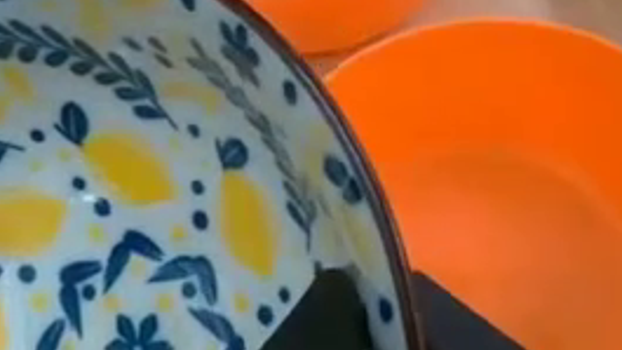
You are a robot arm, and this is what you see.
Q: distance from camera to pixel 120,299? Give it in cm. Return JSON.
A: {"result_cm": 14}
Q: Camera distance of the floral bowl @ 8,257? Give it in cm. Return JSON.
A: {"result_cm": 14}
Q: What's the distance to pixel 364,327 from the camera position? Give it in cm. Return JSON.
A: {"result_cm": 9}
